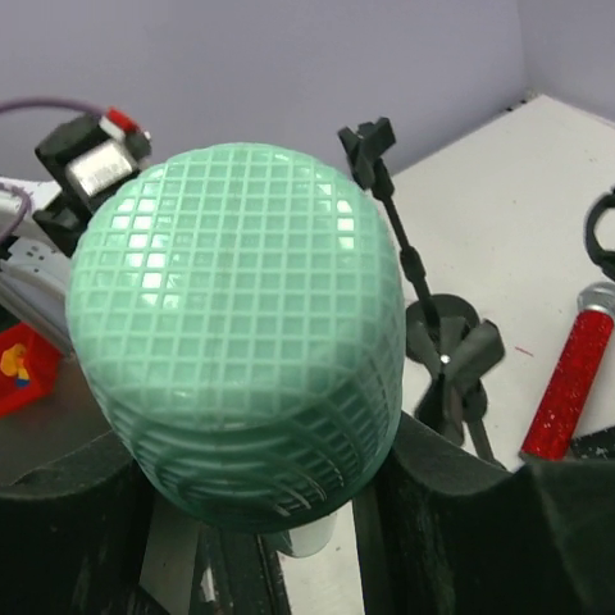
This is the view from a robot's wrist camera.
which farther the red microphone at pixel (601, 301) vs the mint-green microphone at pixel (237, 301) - The red microphone.
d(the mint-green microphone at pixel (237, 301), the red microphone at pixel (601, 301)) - 593 mm.
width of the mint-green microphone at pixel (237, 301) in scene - 43 mm.
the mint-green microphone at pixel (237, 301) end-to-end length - 62 mm.
